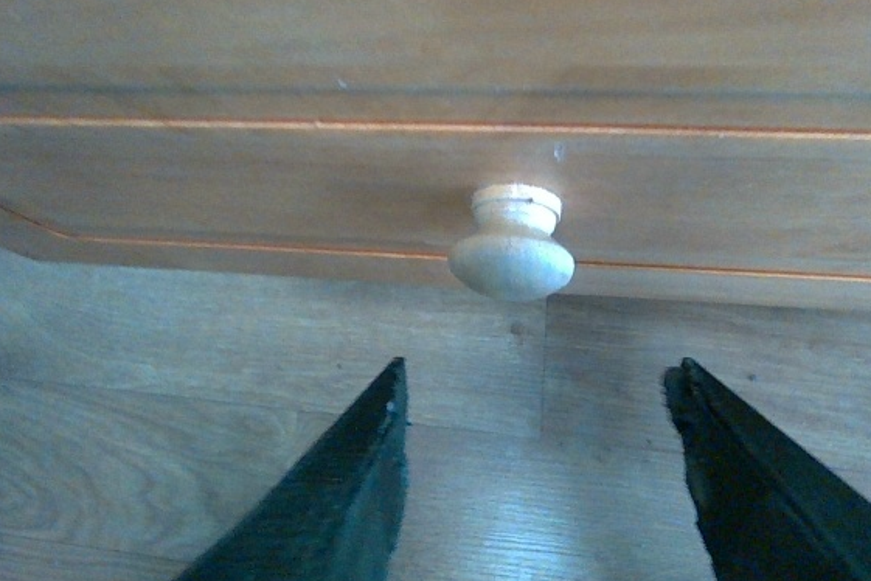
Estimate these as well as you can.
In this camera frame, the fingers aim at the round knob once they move up.
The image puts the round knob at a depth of 4 inches.
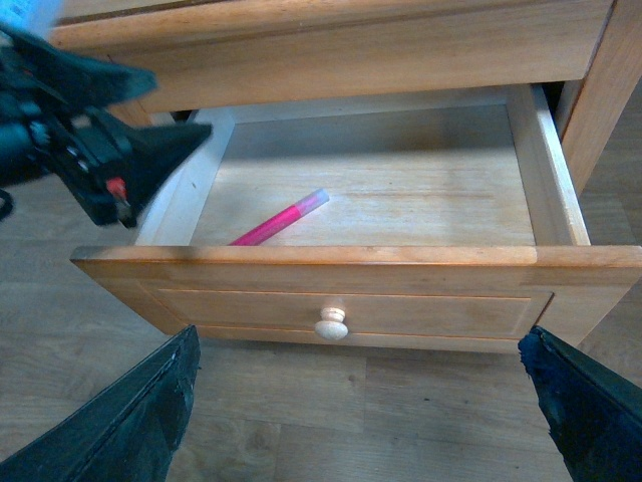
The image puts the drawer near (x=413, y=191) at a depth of 16 inches.
